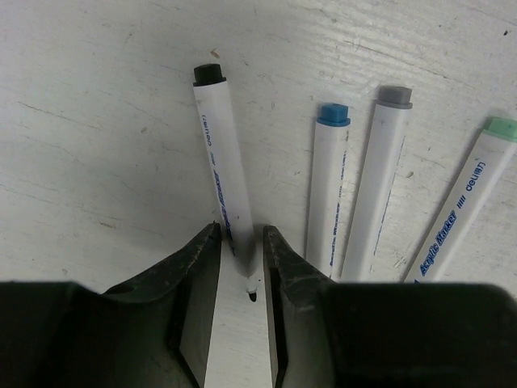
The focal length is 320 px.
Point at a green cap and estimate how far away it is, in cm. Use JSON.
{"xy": [503, 128], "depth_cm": 11.8}
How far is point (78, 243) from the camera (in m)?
0.159
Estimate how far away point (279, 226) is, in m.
0.149
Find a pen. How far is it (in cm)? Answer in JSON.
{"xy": [493, 151], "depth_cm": 12.0}
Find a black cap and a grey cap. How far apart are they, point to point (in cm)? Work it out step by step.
Black cap: pixel (208, 74), depth ~ 11.6 cm
Grey cap: pixel (392, 96), depth ~ 11.7 cm
Offset in the image plane ~ 6.8 cm
Depth offset = 11.7 - 11.6 = 0.1 cm
Straight-line distance = sqrt(offset in the image plane**2 + depth offset**2) = sqrt(6.8**2 + 0.1**2) = 6.8 cm
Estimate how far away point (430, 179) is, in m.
0.136
